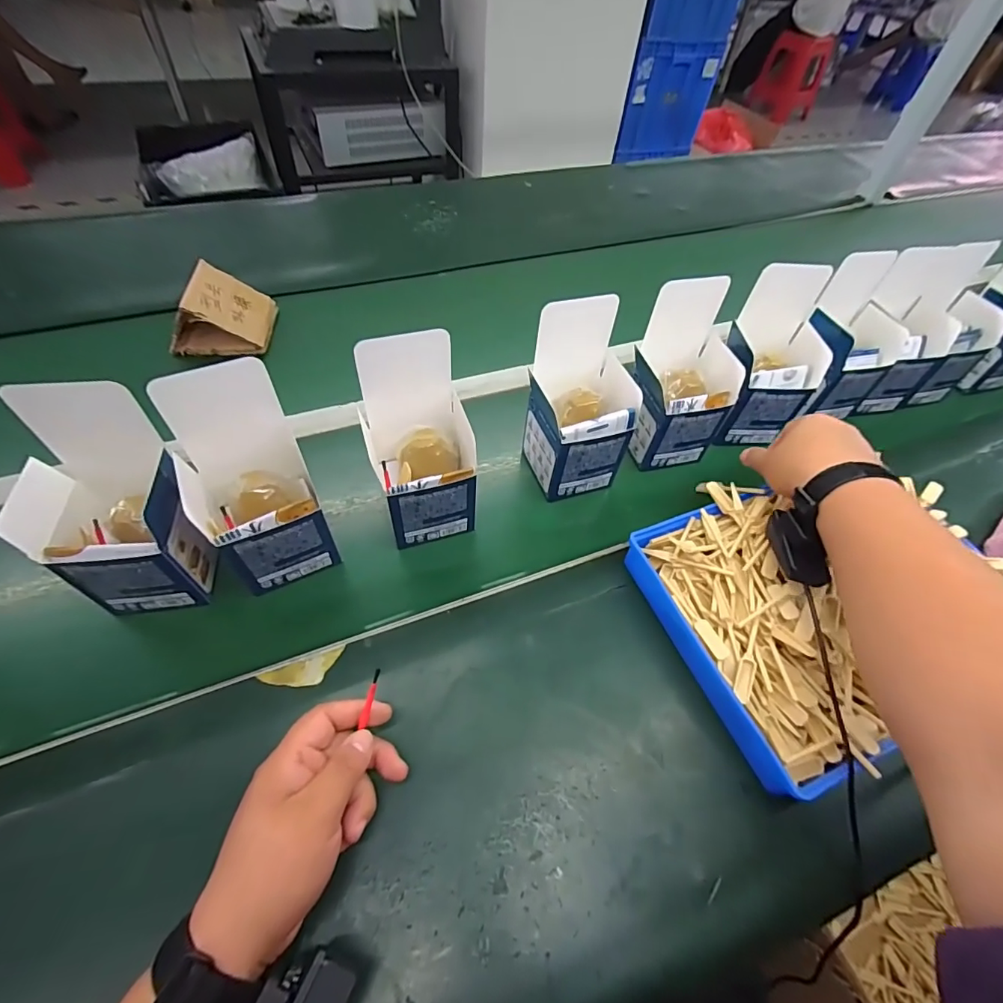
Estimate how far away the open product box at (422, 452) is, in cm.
44.3
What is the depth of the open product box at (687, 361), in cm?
51.6
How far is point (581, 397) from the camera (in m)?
0.44
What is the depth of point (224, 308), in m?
0.59
